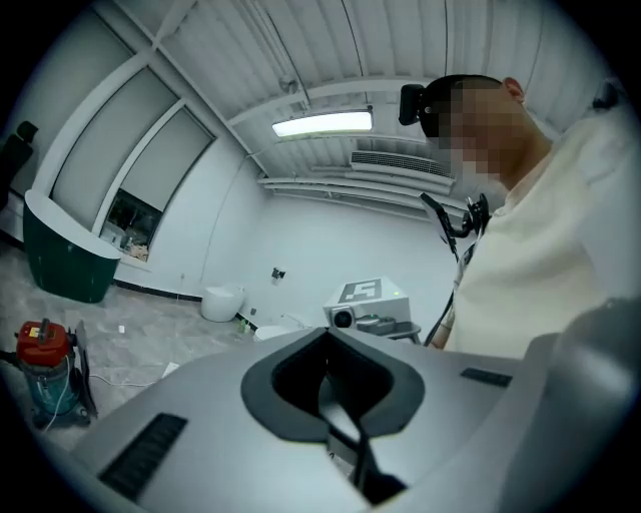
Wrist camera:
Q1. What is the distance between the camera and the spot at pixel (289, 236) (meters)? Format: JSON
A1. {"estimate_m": 2.54}

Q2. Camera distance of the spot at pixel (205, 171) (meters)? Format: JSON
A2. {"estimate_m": 1.78}

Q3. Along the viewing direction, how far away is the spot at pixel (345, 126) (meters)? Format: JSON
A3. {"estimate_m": 1.23}

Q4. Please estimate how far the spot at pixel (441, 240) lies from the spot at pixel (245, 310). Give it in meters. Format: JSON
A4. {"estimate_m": 3.23}

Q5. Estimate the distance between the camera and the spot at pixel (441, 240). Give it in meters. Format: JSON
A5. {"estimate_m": 1.85}

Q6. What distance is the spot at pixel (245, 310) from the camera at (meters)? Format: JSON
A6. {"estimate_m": 2.33}

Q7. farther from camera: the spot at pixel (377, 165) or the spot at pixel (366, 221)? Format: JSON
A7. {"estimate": "spot at pixel (366, 221)"}

